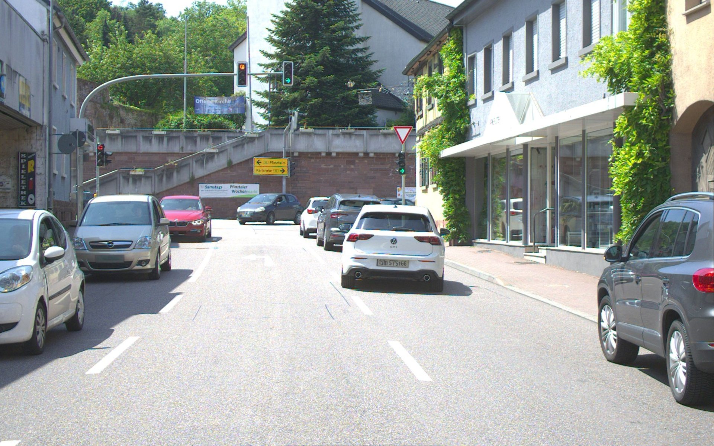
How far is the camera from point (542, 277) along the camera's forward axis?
2454cm

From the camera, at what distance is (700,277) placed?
992 cm

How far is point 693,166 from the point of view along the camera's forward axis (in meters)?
19.6

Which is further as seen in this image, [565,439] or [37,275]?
[37,275]

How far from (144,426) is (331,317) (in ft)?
25.7

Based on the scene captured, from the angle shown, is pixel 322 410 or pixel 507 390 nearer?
pixel 322 410

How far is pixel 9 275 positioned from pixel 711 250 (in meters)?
6.82

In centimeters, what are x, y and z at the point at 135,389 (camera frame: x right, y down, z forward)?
(-174, 135, 1014)

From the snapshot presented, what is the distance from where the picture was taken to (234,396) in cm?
984

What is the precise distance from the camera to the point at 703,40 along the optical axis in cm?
1863

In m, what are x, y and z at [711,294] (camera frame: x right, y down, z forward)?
(2.71, 0.57, 9.68)

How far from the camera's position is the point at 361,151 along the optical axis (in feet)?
246

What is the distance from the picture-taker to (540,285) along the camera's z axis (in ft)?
76.5

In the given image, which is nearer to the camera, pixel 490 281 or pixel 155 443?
pixel 155 443

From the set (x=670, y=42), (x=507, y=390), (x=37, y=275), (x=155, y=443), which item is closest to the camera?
(x=155, y=443)

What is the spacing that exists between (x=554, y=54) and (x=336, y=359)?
17692 mm

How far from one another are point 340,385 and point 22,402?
8.25ft

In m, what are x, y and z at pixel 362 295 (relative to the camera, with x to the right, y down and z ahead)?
(0.12, 1.22, 20.27)

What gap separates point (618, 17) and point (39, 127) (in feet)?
64.1

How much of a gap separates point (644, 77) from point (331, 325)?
8.54 meters

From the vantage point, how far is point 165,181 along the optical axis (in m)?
73.9

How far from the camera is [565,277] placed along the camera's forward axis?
24.4m

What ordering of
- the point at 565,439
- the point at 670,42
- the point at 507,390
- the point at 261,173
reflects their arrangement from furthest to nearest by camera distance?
the point at 261,173, the point at 670,42, the point at 507,390, the point at 565,439
